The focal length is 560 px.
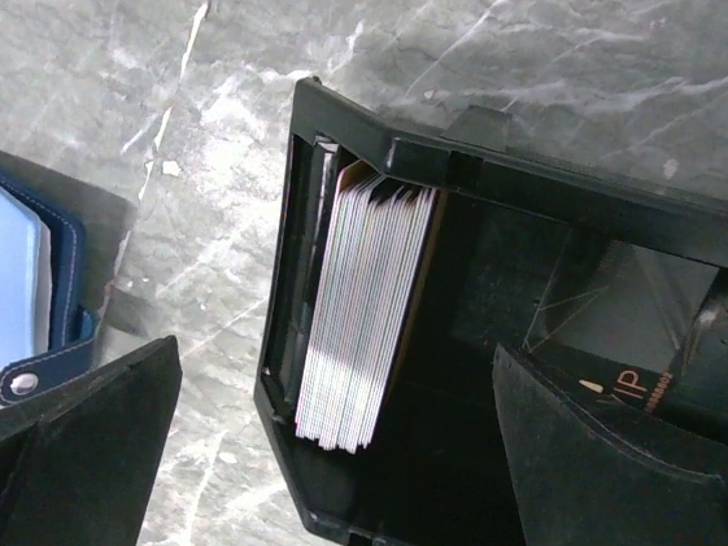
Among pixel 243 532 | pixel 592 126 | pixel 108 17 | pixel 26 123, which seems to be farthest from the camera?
pixel 243 532

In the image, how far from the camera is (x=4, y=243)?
22.9cm

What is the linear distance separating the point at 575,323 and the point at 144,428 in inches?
5.80

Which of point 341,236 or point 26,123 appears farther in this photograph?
point 26,123

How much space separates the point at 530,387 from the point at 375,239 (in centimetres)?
5.5

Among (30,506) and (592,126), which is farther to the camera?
(592,126)

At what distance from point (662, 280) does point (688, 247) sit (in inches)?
3.40

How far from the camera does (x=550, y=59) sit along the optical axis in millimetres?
174

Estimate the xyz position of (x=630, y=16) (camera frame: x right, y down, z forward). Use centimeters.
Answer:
(7.7, -7.5, 16.5)

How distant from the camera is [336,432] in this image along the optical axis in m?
0.177

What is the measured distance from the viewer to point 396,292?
153 millimetres

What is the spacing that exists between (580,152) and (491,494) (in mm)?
113

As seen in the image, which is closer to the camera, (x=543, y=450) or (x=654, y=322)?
(x=543, y=450)

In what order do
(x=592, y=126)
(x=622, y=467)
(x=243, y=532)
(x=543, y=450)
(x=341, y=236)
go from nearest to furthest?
(x=622, y=467), (x=543, y=450), (x=341, y=236), (x=592, y=126), (x=243, y=532)

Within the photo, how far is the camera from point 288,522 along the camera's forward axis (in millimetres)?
280

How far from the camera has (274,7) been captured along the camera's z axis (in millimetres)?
190

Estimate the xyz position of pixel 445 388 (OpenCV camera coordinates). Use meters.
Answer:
(0.032, 0.046, 0.224)

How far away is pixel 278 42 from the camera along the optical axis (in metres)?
0.194

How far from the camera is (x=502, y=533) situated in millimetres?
165

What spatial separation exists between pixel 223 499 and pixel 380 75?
22.1 centimetres

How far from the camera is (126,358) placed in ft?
0.406

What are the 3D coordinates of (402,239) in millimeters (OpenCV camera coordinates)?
(10, -9, 147)

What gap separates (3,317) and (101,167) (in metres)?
0.083
